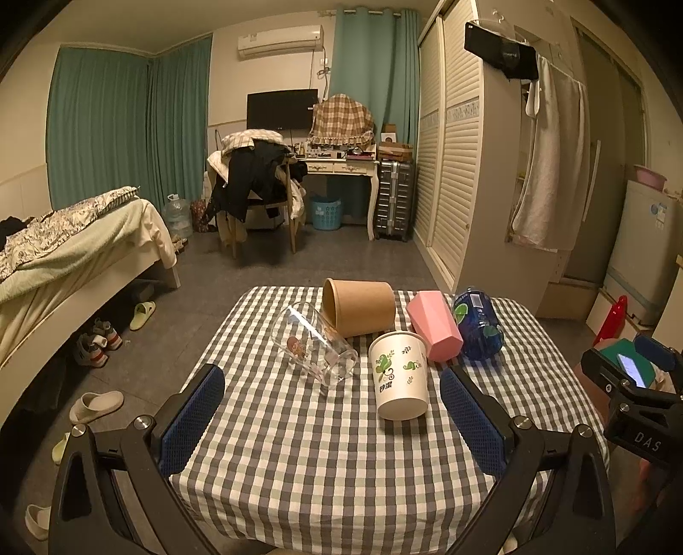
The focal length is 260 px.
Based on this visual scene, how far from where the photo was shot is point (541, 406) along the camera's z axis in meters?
0.24

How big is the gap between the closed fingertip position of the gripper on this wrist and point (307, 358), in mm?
169

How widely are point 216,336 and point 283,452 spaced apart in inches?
8.75

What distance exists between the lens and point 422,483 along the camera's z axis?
190 millimetres

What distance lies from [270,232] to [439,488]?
2451 mm

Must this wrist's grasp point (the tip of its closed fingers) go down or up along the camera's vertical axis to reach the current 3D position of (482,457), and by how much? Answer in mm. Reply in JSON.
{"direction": "down", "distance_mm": 22}

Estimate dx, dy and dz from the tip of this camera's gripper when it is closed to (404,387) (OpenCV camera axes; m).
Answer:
(0.071, 0.059, 0.107)

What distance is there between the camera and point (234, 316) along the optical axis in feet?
1.39

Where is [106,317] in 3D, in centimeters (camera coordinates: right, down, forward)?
(-135.3, 15.2, 113.9)

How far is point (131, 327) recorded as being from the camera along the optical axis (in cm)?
109.7

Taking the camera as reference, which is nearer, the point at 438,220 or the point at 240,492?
the point at 240,492

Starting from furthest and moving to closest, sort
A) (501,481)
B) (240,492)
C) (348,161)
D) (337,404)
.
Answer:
(348,161) > (337,404) > (240,492) > (501,481)

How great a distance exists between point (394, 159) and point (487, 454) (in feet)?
7.60

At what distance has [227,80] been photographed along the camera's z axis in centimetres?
203.7

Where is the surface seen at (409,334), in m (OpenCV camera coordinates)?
(0.087, 0.048, 0.284)

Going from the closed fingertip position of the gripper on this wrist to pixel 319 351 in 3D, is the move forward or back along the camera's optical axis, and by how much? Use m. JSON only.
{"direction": "forward", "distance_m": 0.158}

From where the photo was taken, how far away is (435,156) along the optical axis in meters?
1.68

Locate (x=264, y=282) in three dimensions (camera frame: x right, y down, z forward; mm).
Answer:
(-422, -57, 1593)

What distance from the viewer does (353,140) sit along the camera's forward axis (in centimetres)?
210.8

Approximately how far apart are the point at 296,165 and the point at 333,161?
1.416ft

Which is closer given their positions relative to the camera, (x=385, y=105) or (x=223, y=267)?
(x=223, y=267)

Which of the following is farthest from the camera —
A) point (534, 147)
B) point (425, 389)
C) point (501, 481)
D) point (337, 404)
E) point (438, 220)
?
point (438, 220)

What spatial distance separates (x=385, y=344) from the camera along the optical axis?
0.28m

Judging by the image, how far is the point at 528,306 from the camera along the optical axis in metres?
1.22

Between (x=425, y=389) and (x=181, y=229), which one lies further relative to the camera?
(x=181, y=229)

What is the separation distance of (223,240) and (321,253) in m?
0.79

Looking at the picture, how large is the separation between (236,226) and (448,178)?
1.54m
